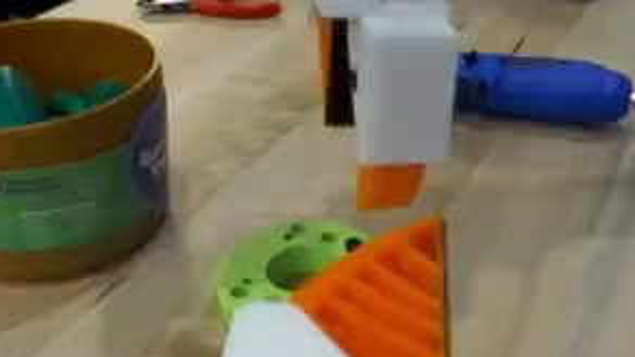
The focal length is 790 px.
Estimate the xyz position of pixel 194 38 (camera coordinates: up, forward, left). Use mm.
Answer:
(122, 722, 105)

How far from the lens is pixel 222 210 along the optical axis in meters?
0.500

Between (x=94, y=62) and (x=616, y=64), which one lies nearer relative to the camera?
(x=94, y=62)

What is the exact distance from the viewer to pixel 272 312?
15.6 centimetres

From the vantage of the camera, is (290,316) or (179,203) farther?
(179,203)

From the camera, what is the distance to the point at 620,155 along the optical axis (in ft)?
1.725

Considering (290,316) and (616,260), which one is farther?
(616,260)

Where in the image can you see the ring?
(283, 268)

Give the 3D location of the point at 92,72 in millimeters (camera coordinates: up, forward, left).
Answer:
(63, 506, 133)

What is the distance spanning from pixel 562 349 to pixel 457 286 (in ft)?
0.225

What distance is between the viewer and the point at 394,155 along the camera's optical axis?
32.2cm

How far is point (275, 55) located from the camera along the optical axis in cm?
68.5

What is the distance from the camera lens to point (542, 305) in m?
0.407

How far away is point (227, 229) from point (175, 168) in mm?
81

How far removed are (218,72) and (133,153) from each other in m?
0.246

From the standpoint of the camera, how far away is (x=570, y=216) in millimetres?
470

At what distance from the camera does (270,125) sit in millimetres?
587

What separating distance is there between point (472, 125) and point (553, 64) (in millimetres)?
72
